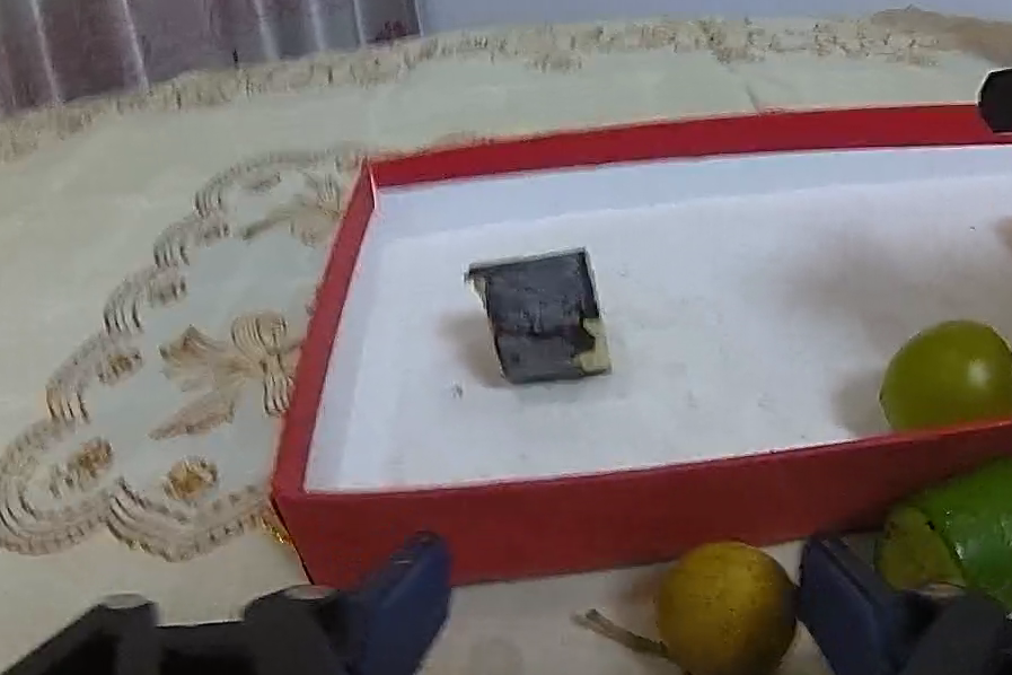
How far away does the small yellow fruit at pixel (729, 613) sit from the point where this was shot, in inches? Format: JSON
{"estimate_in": 5.9}

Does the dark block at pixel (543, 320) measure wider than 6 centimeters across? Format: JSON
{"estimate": false}

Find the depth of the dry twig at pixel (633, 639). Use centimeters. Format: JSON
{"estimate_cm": 17.1}

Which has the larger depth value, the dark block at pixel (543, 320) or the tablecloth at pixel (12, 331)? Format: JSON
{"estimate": "tablecloth"}

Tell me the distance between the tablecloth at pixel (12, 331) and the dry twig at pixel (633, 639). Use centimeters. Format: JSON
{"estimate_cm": 29.2}

